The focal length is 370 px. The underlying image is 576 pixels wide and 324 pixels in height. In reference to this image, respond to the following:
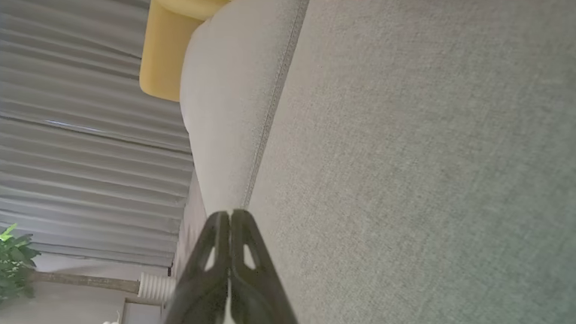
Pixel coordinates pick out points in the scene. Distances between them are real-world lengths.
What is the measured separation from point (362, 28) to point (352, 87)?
0.042 meters

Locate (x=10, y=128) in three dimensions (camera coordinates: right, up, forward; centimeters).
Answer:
(-261.1, 33.2, 317.0)

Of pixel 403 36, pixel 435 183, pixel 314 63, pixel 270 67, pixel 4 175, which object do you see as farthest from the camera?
pixel 4 175

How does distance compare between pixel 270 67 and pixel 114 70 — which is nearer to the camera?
pixel 270 67

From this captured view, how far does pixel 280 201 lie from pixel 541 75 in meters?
0.212

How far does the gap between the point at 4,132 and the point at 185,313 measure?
13.446 ft

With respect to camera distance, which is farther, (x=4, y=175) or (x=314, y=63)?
(x=4, y=175)

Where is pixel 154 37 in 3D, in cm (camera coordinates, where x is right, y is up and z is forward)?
(-93.0, 87.6, 255.6)

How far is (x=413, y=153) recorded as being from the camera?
0.191 meters

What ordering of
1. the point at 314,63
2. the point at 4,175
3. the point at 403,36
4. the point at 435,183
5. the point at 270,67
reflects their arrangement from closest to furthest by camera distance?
the point at 435,183
the point at 403,36
the point at 314,63
the point at 270,67
the point at 4,175

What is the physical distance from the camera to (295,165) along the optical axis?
1.027 ft

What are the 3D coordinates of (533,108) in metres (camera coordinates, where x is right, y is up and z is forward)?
(0.085, 0.018, 0.146)

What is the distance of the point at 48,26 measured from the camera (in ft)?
10.022

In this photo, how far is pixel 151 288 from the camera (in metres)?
3.206

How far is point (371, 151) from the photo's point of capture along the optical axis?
0.725 ft

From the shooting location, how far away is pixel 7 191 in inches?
130.56

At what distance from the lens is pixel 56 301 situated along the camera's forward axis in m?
2.994

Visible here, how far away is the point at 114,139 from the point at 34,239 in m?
1.431

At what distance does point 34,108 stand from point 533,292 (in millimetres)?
3957

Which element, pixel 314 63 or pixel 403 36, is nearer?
pixel 403 36

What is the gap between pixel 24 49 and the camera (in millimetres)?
3041

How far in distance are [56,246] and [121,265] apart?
2.379ft

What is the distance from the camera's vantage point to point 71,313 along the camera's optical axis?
2.908m
